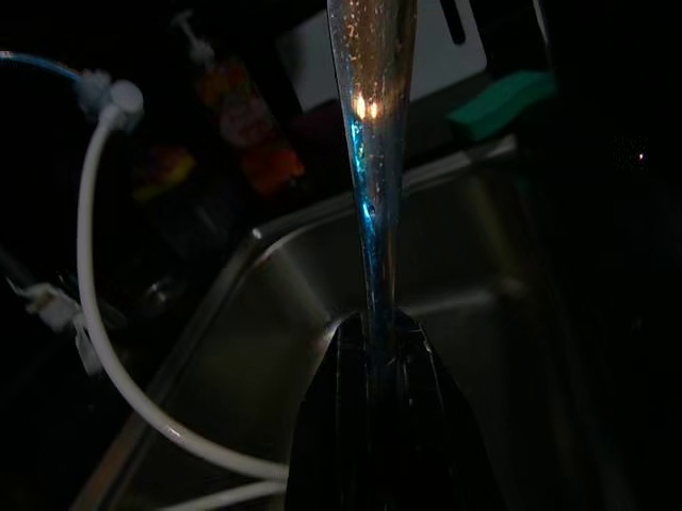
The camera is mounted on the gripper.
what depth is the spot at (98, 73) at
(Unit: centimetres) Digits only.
38.7

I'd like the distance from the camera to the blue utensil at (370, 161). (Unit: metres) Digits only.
0.075

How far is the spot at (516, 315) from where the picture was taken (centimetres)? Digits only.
50.2

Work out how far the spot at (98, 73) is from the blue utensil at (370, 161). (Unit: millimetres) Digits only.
412

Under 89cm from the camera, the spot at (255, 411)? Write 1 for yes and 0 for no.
1

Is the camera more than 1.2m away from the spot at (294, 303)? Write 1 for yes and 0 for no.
0

